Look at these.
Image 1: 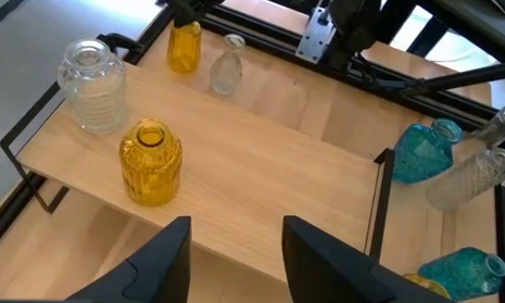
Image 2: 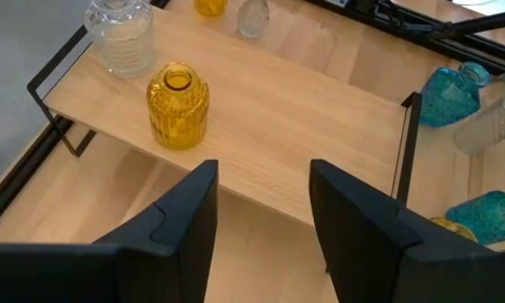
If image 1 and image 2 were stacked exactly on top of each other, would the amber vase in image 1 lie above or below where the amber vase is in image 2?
below
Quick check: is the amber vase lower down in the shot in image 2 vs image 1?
no
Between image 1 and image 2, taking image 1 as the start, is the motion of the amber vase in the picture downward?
no
